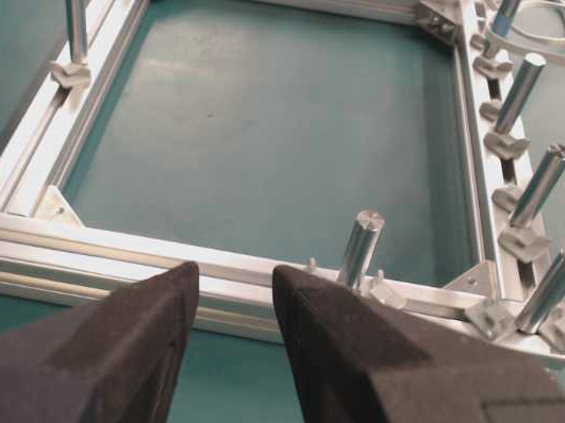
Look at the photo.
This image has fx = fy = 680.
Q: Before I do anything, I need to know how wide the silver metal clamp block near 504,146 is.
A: ~25 mm
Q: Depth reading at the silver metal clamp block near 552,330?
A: ~324 mm
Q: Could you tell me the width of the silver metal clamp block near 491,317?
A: ~17 mm
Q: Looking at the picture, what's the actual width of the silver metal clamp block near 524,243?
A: ~23 mm
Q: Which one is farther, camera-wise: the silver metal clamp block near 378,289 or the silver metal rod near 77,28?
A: The silver metal rod
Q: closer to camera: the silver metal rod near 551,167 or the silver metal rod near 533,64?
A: The silver metal rod near 551,167
